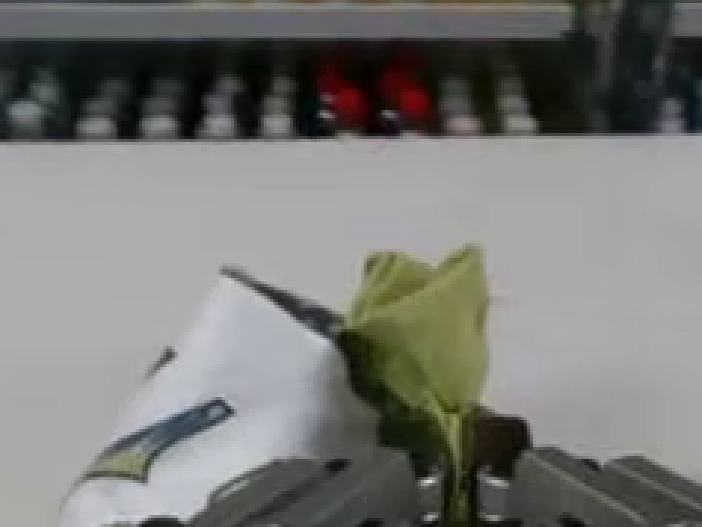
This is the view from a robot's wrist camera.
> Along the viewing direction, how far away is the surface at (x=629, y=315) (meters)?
~0.446 meters
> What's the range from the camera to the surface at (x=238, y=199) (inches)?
~21.2 inches
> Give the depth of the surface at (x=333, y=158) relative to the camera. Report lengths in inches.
~22.8 inches
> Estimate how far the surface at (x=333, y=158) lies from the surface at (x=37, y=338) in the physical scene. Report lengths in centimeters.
~21.5 centimeters
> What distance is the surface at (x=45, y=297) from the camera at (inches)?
~18.1 inches
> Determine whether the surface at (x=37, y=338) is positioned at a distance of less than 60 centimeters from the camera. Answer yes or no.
yes
